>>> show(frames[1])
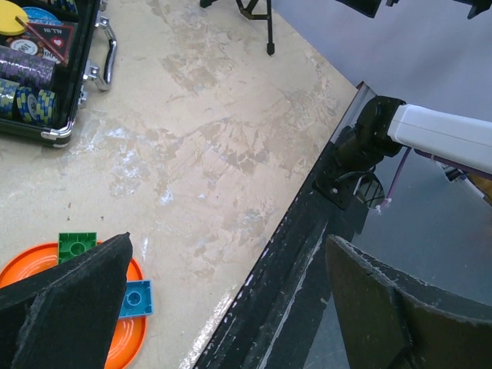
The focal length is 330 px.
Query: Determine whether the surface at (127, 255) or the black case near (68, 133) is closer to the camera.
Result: The surface at (127, 255)
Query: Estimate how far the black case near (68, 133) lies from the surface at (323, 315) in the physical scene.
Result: 37.5 centimeters
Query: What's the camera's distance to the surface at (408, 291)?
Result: 8.2 centimeters
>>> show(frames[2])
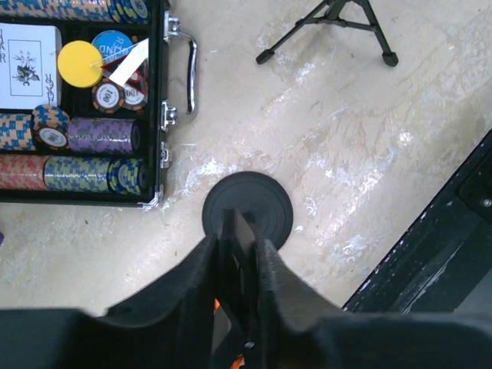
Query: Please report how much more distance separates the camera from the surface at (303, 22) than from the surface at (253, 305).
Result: 23.7 centimeters
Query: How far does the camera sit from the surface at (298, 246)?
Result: 40.9 centimeters
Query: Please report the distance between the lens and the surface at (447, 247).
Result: 40.4 centimeters
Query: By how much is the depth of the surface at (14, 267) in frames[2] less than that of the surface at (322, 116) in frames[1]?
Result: 24.7 centimeters
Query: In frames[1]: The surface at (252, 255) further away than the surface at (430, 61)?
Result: No
